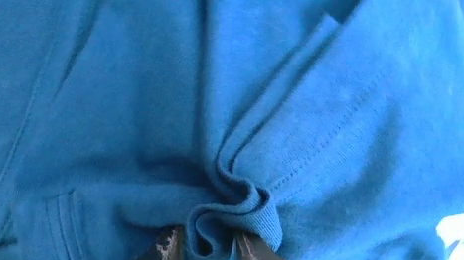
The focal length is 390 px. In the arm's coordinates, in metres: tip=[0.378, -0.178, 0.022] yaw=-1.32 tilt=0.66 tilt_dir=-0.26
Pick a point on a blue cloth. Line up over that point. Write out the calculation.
Blue cloth: at (319, 98)
Spot straight below the gripper: (210, 232)
Error right in the image ~ 0.042 m
Error up in the image ~ 0.049 m
Image right, in the arm's axes = (cos(yaw), sin(yaw)) = (cos(-1.32), sin(-1.32)) = (0.248, -0.969)
Image up, in the arm's axes = (-sin(yaw), cos(yaw)) = (0.969, 0.248)
Move = error right * image right + error up * image up = 0.042 * (0.248, -0.969) + 0.049 * (0.969, 0.248) = (0.058, -0.029) m
New position = tip + move = (0.378, -0.178) + (0.058, -0.029) = (0.436, -0.207) m
Length of the move = sqrt(0.058**2 + (-0.029)**2) = 0.065 m
Lined up to begin with (within 0.02 m)? 0.065 >= 0.02, so no
